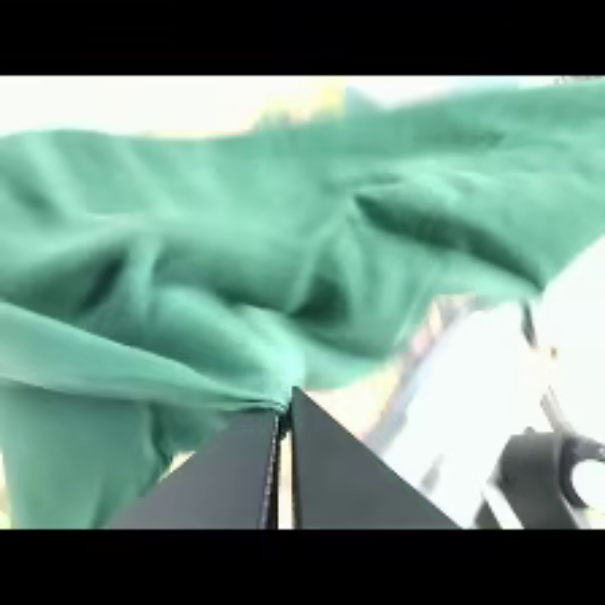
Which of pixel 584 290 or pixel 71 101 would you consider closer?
pixel 71 101

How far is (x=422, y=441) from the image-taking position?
2.252 ft

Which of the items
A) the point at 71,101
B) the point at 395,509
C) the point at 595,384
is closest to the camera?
the point at 395,509

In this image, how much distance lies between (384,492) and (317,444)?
2.2 cm

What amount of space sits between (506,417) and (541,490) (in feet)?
0.348

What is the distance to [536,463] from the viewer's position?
72.6 cm

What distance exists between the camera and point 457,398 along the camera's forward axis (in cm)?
73.5

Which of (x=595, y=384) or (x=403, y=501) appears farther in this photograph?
(x=595, y=384)

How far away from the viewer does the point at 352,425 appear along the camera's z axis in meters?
0.624

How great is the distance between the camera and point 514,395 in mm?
814

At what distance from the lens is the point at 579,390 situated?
91.9cm

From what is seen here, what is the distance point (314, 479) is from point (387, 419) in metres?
0.549

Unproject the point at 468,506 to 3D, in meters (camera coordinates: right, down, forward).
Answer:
(0.206, 0.214, 0.718)

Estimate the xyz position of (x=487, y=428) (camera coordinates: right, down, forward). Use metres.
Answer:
(0.242, 0.136, 0.764)

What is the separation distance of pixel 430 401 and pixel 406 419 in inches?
1.86

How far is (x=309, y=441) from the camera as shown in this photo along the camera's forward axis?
13.5cm

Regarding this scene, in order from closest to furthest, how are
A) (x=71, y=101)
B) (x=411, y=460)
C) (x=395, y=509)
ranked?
(x=395, y=509), (x=71, y=101), (x=411, y=460)

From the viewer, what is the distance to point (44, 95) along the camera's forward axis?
46.2 centimetres

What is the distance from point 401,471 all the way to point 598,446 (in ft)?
0.761

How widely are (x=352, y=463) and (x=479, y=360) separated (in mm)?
684

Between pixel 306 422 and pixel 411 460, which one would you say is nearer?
pixel 306 422

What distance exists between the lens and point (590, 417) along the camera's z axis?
925mm

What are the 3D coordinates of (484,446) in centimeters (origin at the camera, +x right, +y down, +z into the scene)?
(23.6, 15.6, 75.4)
